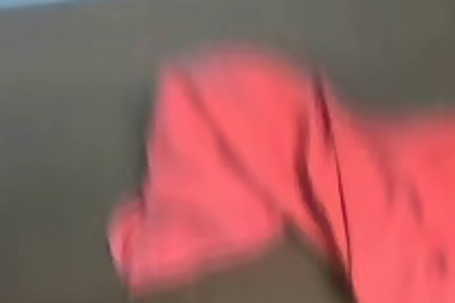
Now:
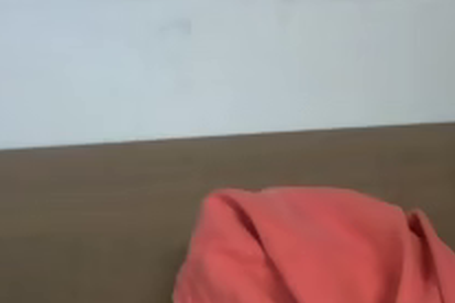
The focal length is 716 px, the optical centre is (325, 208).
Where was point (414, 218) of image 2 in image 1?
[318, 84]
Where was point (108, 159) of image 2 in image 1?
[60, 1]
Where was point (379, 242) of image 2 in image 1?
[292, 111]
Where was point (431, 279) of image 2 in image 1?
[329, 140]
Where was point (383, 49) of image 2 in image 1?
out of view
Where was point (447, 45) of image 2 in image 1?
out of view
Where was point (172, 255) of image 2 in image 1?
[135, 104]
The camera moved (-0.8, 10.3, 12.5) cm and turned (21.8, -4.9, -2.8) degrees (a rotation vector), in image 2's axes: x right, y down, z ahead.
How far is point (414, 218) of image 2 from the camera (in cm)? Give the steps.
Match in image 1: (318, 84)
Lens distortion: small
Without the rotation = (318, 84) rotated by (-21.8, 4.9, 2.8) degrees = (380, 361)
Shift in y = 361 − 218 = 143 px
Pixels from centre = 361 − 208 = 153 px
Depth = (focal length × move down − pixels from centre × move ahead) / shift = (716 × 10.3 − 153 × 12.5) / 143 = (7374.8 − 1912.5) / 143 = 5462.3 / 143 = 38.2 cm
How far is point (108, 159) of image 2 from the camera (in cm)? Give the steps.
Match in image 1: (60, 1)
Lens distortion: small
Without the rotation = (60, 1) rotated by (-21.8, 4.9, 2.8) degrees = (140, 271)
Shift in y = 271 − 159 = 112 px
Pixels from centre = 271 − 208 = 63 px
Depth = (focal length × move down − pixels from centre × move ahead) / shift = (716 × 10.3 − 63 × 12.5) / 112 = (7374.8 − 787.5) / 112 = 6587.3 / 112 = 58.8 cm
